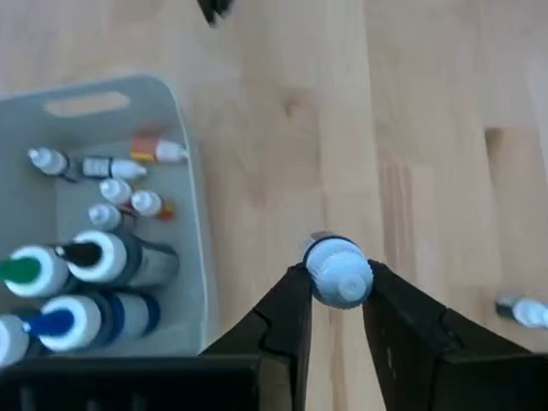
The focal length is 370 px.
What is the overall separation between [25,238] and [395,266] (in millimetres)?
276

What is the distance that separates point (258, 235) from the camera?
300 millimetres

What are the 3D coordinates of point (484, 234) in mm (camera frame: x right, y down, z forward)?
(169, 23, 285)

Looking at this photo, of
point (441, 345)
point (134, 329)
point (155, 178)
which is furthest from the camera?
point (155, 178)

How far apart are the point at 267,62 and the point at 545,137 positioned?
0.811 feet

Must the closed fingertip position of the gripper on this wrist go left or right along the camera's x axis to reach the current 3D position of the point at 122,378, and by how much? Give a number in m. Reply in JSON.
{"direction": "left", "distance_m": 0.032}

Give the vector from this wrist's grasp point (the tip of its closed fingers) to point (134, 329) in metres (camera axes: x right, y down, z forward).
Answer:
(-0.107, 0.060, 0.134)

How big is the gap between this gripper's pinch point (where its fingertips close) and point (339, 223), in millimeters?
192

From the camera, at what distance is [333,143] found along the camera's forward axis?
12.22 inches

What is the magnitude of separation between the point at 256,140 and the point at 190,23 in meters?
0.132

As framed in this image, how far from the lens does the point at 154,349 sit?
0.943 ft

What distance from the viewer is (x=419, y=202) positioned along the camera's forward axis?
29.4cm

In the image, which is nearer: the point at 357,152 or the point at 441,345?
the point at 441,345

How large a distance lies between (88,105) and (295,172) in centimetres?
19.2

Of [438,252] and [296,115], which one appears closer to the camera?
[438,252]

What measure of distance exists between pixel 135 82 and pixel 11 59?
0.185m

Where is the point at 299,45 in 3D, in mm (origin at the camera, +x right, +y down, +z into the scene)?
(23, -144, 332)

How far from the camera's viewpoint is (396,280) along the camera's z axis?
0.089 metres

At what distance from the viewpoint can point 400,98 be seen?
0.314 metres

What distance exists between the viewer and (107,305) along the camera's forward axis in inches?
8.58

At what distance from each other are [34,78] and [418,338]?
0.396m

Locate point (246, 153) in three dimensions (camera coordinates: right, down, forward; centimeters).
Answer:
(-2.3, -4.4, 31.5)

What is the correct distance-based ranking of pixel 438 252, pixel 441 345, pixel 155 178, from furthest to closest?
1. pixel 155 178
2. pixel 438 252
3. pixel 441 345

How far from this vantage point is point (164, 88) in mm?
254

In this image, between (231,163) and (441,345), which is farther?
(231,163)

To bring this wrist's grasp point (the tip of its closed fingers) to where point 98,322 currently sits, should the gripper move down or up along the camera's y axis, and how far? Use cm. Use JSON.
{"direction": "down", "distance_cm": 4.4}

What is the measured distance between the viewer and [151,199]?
289 mm
